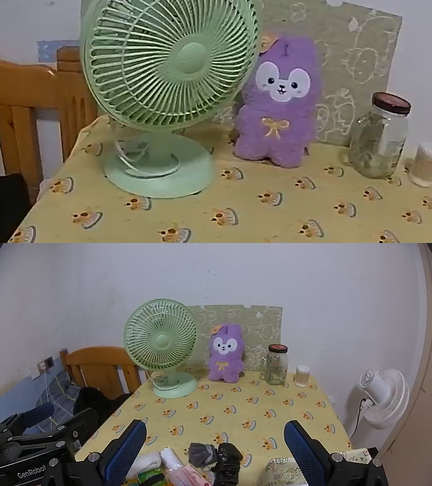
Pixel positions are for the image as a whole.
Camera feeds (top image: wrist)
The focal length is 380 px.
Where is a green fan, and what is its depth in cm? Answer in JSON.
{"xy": [169, 60], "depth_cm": 38.5}
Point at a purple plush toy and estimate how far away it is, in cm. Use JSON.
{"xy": [280, 104], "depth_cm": 59.0}
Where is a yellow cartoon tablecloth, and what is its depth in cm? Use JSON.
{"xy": [249, 239], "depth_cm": 46.1}
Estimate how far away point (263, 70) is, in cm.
60.3
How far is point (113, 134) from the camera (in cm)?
66.9
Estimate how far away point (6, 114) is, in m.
0.73
